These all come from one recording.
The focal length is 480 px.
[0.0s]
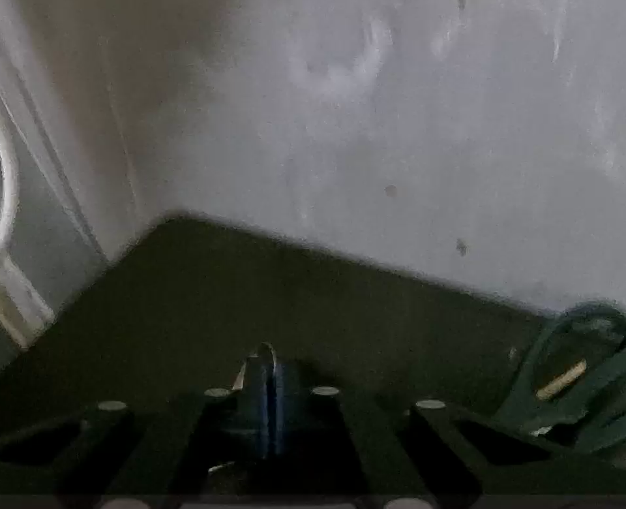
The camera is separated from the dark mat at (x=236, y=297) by 265 millimeters.
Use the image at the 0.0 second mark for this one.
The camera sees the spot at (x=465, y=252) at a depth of 201 millimeters.
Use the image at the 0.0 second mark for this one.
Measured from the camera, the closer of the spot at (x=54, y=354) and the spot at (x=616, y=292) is the spot at (x=616, y=292).
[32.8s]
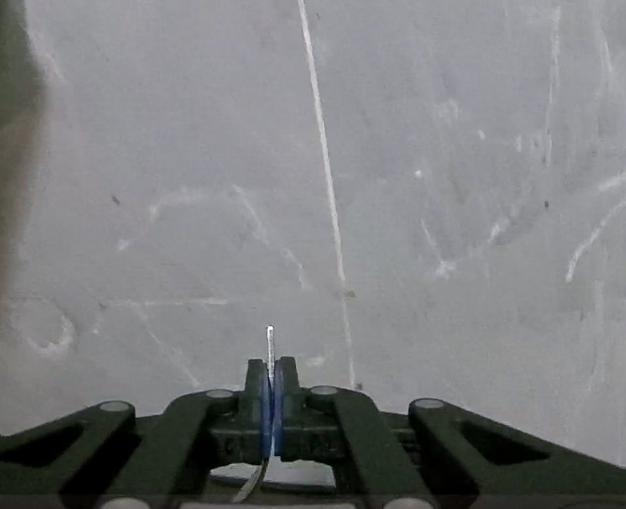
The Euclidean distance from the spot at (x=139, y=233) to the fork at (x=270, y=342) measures 89 millimeters.
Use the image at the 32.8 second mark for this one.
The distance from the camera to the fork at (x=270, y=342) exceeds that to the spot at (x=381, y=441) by 174 millimeters.
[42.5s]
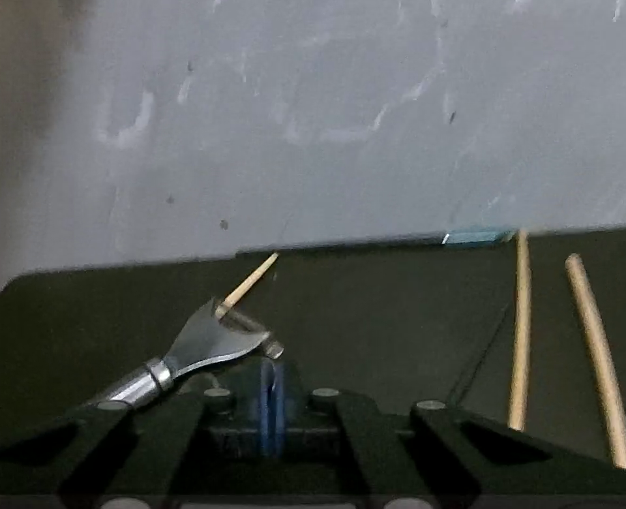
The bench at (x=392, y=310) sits 268 millimeters from the camera.
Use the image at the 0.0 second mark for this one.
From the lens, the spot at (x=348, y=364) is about 217 millimeters away.
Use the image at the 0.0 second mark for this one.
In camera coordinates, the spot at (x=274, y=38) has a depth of 179 millimeters.
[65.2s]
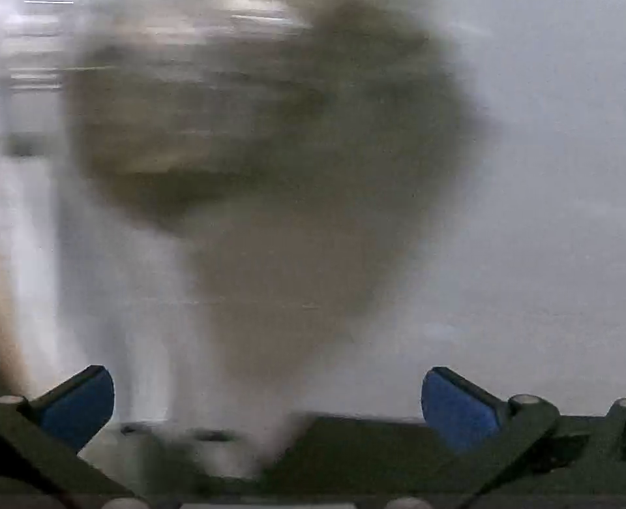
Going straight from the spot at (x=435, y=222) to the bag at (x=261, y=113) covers 174 millimeters.
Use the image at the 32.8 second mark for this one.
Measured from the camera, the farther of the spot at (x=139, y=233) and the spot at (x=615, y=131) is the spot at (x=139, y=233).
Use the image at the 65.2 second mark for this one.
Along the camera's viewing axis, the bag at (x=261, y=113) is 239 millimeters out.
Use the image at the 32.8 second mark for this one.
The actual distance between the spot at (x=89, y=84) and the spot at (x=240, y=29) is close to 84 millimeters.
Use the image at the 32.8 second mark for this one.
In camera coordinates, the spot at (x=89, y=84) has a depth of 215 millimeters.
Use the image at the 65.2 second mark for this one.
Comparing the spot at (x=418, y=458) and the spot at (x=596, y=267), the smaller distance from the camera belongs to the spot at (x=596, y=267).
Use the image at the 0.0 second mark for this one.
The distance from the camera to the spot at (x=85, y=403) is 229 millimeters.
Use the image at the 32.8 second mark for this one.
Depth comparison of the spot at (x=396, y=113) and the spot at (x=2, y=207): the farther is the spot at (x=2, y=207).
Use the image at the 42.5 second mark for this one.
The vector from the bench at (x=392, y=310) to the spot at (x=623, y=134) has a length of 185 millimeters.
